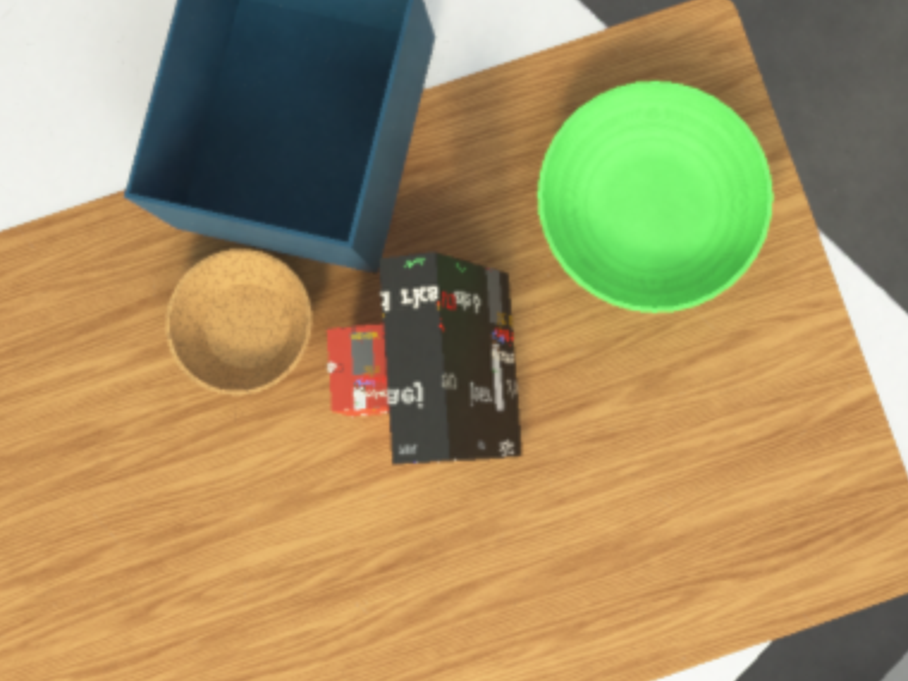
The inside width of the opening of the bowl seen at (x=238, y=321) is 8.7 cm.
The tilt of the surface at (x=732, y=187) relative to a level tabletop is 39 degrees.
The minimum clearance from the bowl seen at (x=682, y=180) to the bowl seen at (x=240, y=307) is 15.5 cm.
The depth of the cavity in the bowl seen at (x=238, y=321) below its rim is 2.5 cm.
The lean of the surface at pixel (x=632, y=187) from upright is 90 degrees.
